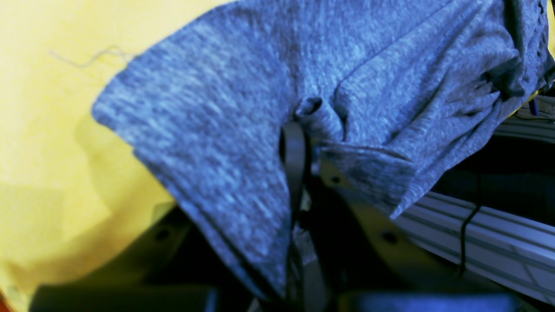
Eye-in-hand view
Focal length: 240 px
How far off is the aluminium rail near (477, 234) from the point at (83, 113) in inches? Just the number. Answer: 15.0
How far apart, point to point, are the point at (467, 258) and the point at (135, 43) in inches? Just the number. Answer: 15.8
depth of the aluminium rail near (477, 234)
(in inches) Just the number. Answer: 11.1
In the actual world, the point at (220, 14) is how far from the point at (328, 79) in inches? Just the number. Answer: 2.5
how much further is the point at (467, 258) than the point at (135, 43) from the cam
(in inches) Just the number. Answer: 8.4
